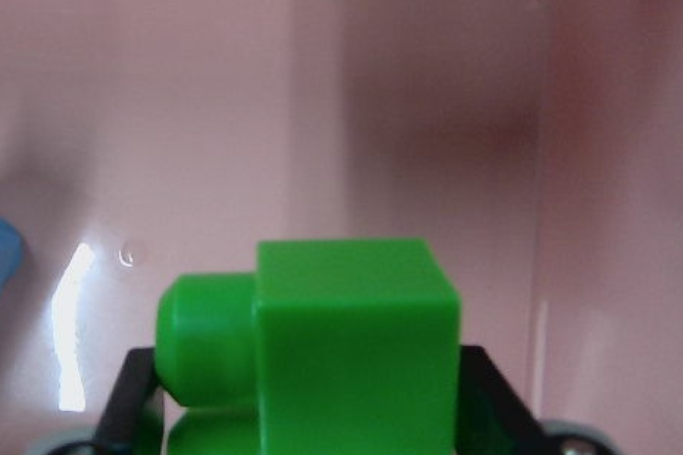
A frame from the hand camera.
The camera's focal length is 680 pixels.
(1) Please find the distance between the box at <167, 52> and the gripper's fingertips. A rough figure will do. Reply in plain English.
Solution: Straight-line range from the fingertips to the box at <167, 52>: 0.15 metres.
